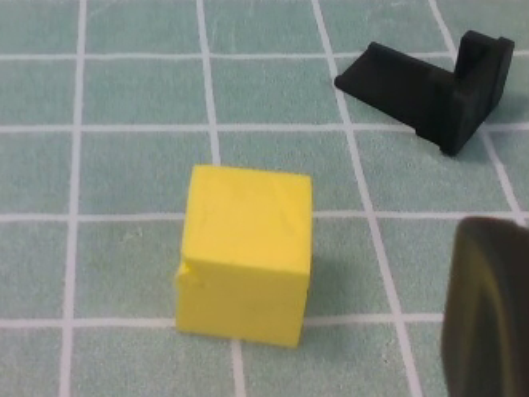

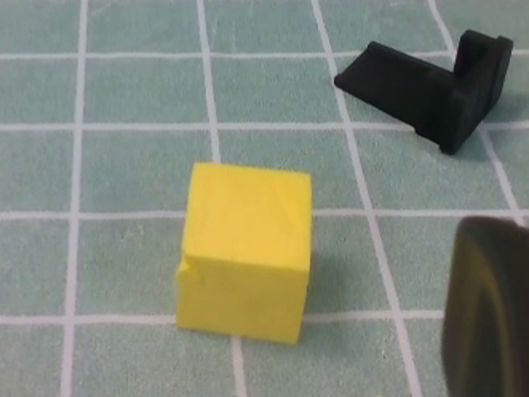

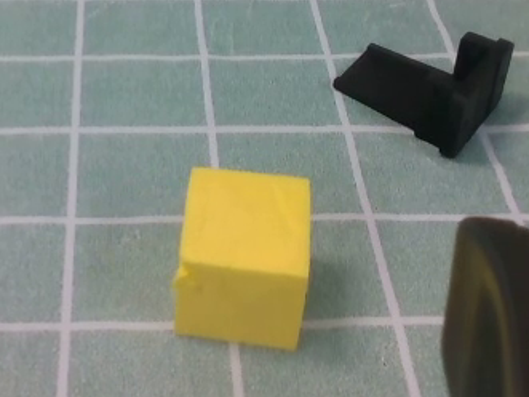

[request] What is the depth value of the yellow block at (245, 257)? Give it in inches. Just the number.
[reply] 10.0
